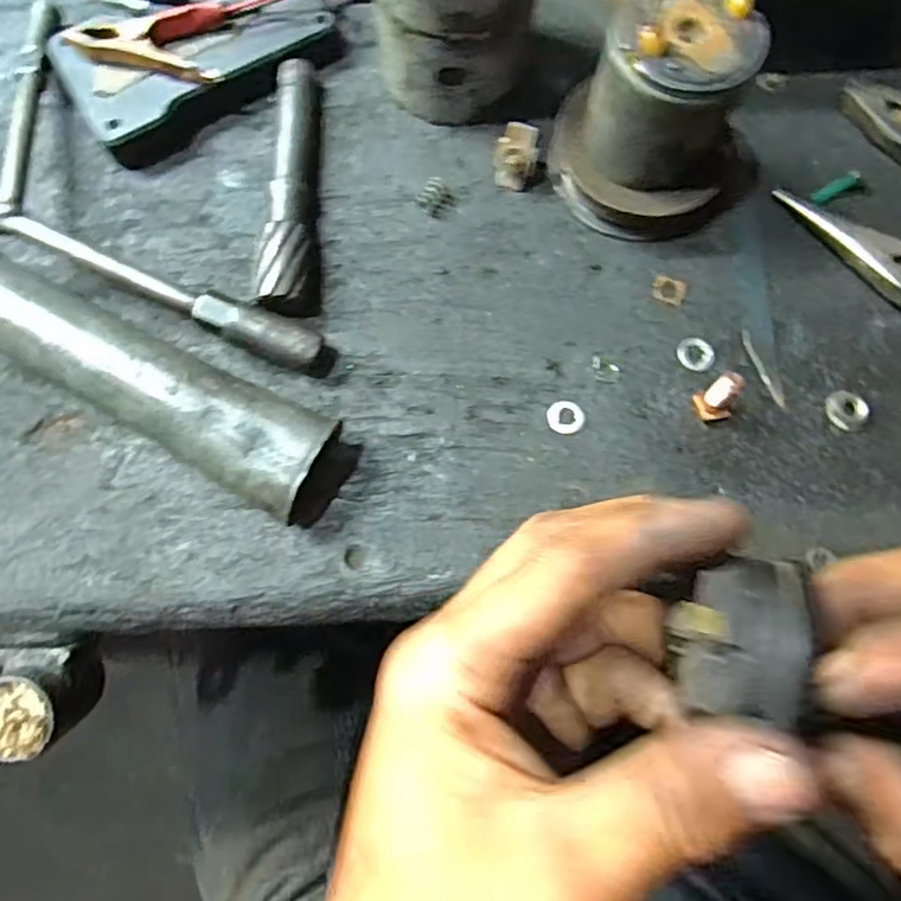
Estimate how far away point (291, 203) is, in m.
0.288
